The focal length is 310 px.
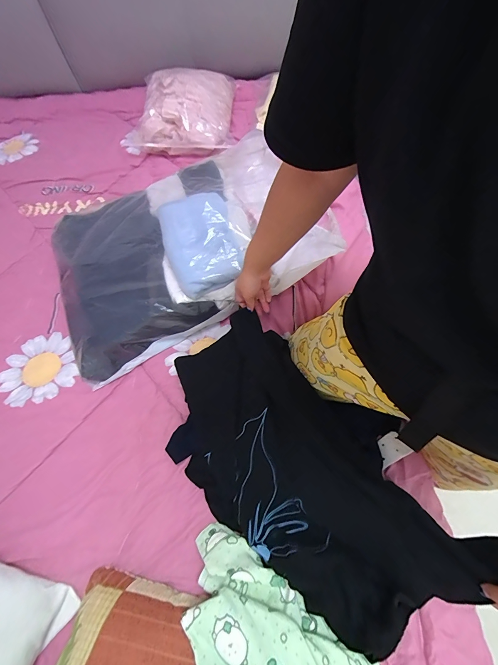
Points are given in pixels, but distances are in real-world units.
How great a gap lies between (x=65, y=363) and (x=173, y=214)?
42.0 centimetres

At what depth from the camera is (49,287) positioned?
2.545ft

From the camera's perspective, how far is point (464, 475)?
1.683 ft

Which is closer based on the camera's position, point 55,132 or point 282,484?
point 282,484

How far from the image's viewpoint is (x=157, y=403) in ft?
2.166

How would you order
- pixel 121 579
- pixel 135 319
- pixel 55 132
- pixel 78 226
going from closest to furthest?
pixel 121 579
pixel 135 319
pixel 78 226
pixel 55 132

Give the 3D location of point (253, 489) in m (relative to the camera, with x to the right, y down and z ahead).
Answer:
(0.008, 0.283, 0.552)

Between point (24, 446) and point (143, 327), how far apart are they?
34.3cm

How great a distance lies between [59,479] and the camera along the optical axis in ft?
1.980

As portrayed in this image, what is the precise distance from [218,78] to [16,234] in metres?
0.749

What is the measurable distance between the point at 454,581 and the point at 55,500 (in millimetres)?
683

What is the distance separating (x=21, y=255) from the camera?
2.685 ft

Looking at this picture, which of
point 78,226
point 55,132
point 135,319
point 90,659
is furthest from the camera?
point 55,132

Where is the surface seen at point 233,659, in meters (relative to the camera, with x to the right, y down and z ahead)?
(-0.021, 0.445, 0.416)

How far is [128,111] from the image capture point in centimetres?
103.9

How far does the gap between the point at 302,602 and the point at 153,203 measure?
2.708ft

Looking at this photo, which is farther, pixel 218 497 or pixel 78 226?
pixel 78 226

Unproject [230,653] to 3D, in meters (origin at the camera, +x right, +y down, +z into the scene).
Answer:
(-0.025, 0.438, 0.419)

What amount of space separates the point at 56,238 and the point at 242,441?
0.670 m

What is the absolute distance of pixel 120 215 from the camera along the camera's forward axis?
2.411 feet

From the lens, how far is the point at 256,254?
1.755 feet

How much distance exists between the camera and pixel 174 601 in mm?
489

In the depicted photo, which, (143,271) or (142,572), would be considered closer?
(142,572)
